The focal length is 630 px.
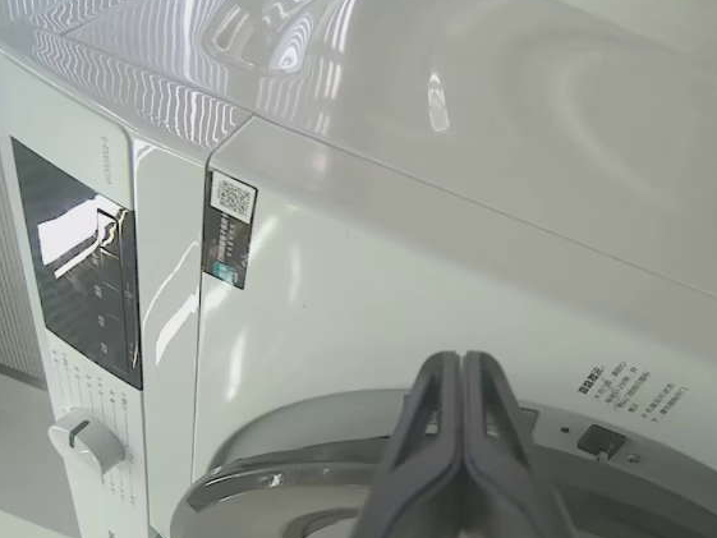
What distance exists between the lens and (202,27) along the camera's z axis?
360mm

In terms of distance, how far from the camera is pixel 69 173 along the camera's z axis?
33.0 centimetres

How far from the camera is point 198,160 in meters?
0.283

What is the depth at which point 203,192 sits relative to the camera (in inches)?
11.48

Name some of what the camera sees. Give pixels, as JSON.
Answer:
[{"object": "control panel", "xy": [77, 258]}, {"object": "knob", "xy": [81, 440]}]

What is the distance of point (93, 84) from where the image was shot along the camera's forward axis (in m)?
0.304

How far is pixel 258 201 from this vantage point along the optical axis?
0.928ft

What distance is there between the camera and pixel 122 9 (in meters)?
0.356

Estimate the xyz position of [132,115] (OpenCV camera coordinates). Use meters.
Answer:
(-0.097, -0.066, 0.292)

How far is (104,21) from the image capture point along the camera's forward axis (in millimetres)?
343
